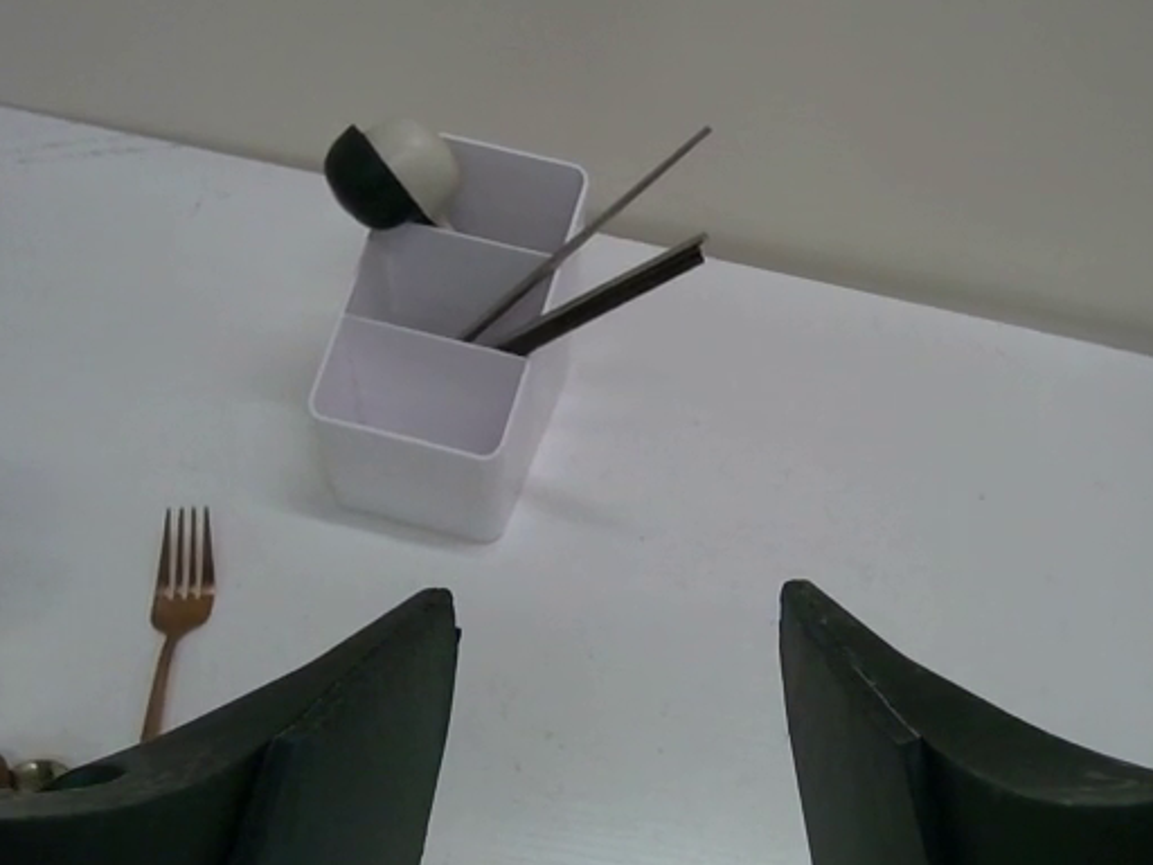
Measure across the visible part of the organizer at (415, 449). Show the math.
Physical size ≈ 19.5 cm
Edge pixels: (389, 516), (523, 153)
Apparent size = √((523 − 389)² + (516 − 153)²) = 387 px
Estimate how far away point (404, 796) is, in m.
0.116
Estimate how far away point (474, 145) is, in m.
0.446
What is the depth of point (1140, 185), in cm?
55.9
